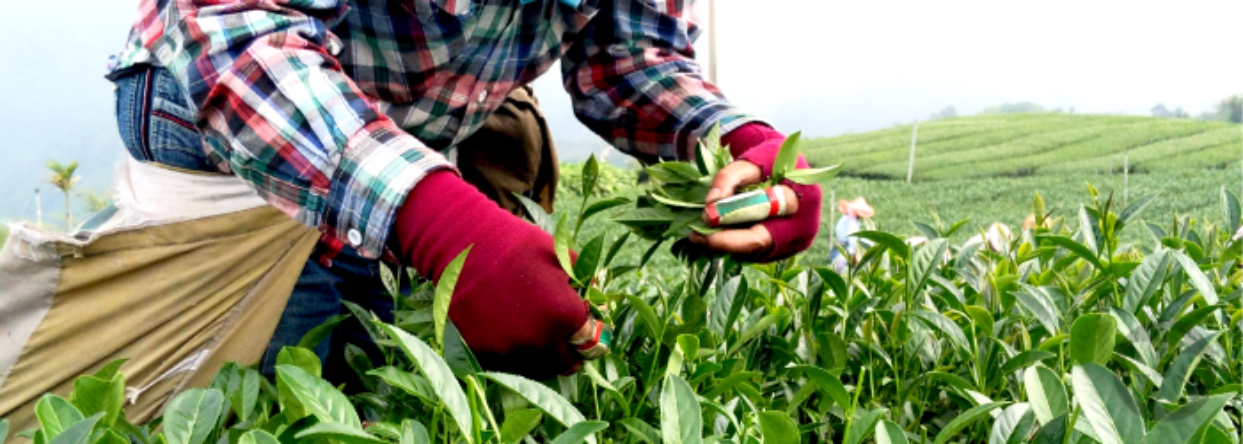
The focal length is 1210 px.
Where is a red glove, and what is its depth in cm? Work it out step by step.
Position in the image: (494, 277)
Edges: (418, 185), (570, 370)
Span in the image = √((570 - 418)² + (370 - 185)²) = 239 px
Actual span ≈ 19.9 cm
Depth = focal length × actual span / span in the image = 1210 × 19.9 / 239 = 100.7 cm
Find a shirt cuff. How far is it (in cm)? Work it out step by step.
Position in the image: (375, 185)
Edges: (341, 244), (405, 132)
Span in the image = √((405 - 341)² + (244 - 132)²) = 129 px
Actual span ≈ 11.6 cm
Depth = focal length × actual span / span in the image = 1210 × 11.6 / 129 = 108.8 cm
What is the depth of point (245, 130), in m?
1.15
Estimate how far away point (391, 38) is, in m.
1.47
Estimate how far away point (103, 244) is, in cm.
139.2
